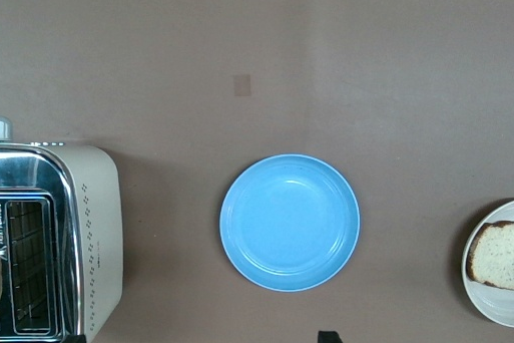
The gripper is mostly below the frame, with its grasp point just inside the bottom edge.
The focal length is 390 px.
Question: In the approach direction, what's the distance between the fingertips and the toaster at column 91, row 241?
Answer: approximately 26.3 centimeters

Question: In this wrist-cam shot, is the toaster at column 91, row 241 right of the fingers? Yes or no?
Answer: no

